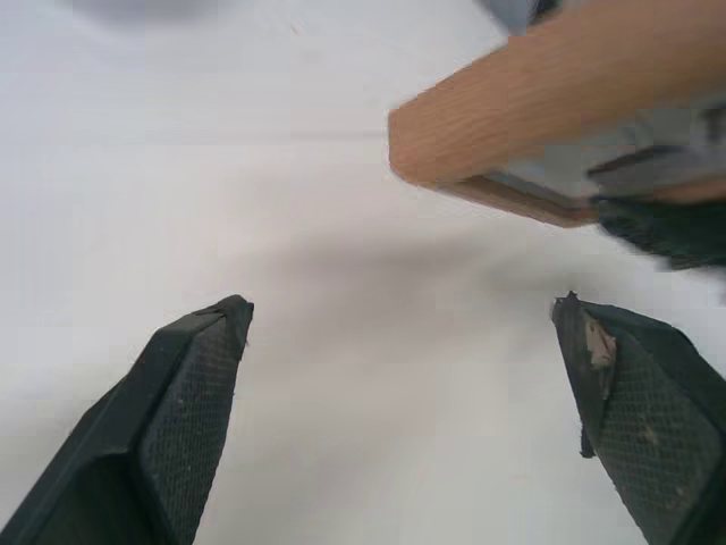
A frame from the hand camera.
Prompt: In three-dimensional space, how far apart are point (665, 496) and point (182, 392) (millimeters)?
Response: roughly 74mm

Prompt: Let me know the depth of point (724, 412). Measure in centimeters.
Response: roughly 5.9cm

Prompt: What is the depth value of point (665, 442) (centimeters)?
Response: roughly 6.6cm

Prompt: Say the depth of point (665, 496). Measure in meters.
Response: roughly 0.066m

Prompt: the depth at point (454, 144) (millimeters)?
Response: roughly 96mm

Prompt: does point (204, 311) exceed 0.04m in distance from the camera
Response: yes

